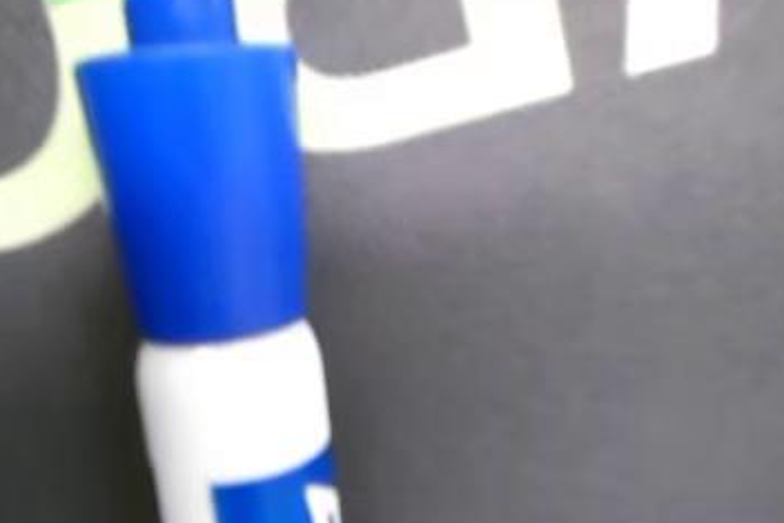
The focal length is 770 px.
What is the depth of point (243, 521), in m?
0.066
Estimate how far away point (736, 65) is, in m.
0.070
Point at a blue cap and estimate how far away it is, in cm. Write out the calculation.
Location: (194, 107)
Opposite edges: (100, 164), (298, 151)
Size in pixels = √((298 - 100)² + (164 - 151)²) = 198 px
Real size ≈ 1.6 cm
Depth = focal length · real size / size in pixels = 770 · 1.6 / 198 = 6.2 cm
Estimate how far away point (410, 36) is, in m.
0.072
